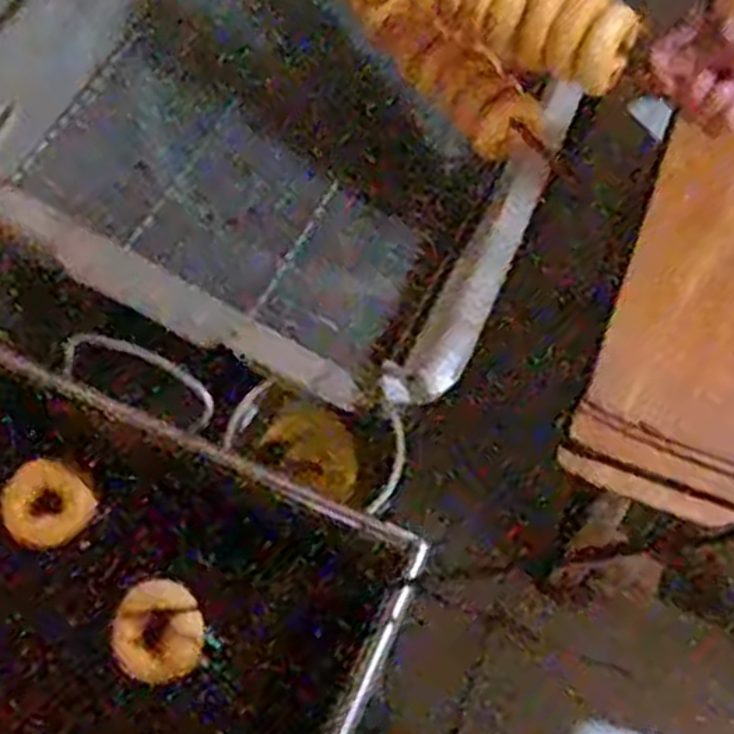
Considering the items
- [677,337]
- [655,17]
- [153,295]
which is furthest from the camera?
[655,17]

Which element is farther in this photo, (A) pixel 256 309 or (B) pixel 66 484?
(A) pixel 256 309

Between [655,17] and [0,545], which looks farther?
[655,17]

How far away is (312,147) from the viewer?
0.931m

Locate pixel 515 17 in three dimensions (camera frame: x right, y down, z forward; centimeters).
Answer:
(11.4, -27.0, 75.0)

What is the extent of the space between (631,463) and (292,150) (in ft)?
1.374

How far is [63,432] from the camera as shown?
0.798 m

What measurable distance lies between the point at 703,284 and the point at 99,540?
56.4 centimetres

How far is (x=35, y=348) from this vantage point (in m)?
0.776

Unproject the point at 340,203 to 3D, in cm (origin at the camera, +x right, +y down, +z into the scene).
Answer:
(-2.4, -15.1, 91.0)

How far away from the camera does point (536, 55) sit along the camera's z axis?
76.2cm

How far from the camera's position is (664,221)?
91.4 centimetres

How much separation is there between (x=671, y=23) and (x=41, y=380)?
773mm

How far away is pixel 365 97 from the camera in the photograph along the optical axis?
89.9 centimetres

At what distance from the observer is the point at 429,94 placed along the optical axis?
875 mm

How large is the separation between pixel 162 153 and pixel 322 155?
153 mm

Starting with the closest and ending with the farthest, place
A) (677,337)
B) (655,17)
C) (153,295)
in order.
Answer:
(153,295), (677,337), (655,17)

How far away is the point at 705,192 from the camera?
921 millimetres

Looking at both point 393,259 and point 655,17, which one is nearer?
point 393,259

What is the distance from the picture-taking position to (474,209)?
0.875 meters

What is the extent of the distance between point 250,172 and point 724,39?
54.9 centimetres

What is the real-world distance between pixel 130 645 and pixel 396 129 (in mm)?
484

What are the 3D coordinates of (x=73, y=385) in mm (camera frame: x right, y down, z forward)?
(-221, 13, 761)
